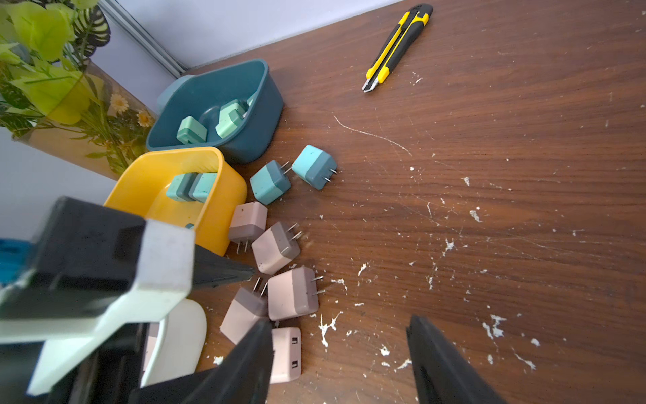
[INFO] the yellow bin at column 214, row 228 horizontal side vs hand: left
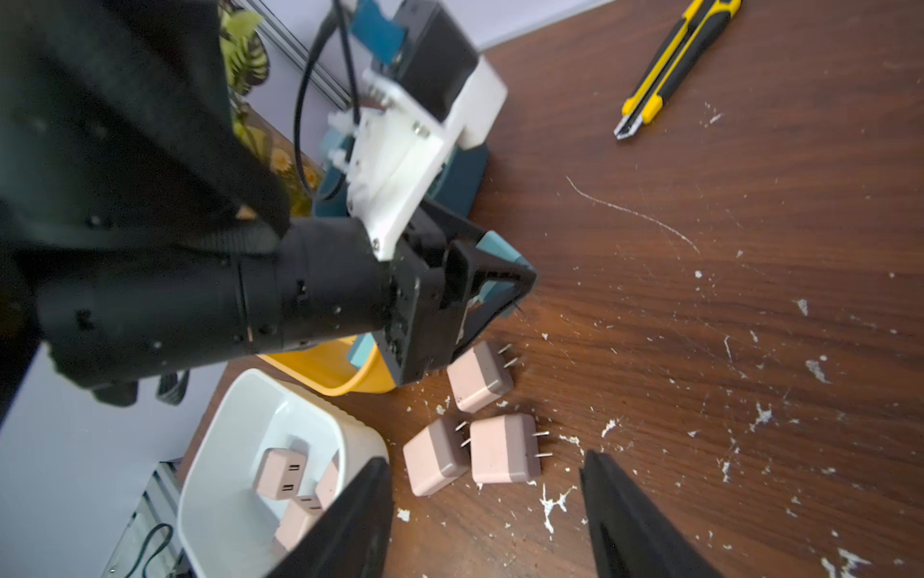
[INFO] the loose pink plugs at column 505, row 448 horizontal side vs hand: right
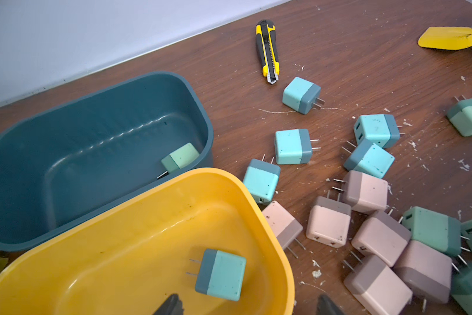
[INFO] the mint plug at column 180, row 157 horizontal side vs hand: left
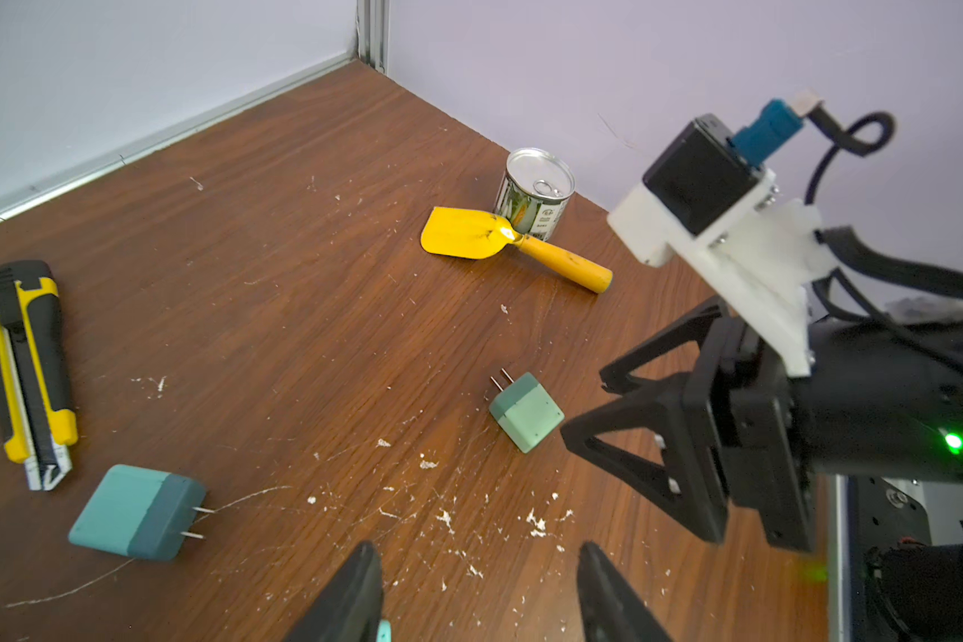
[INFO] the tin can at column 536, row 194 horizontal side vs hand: right
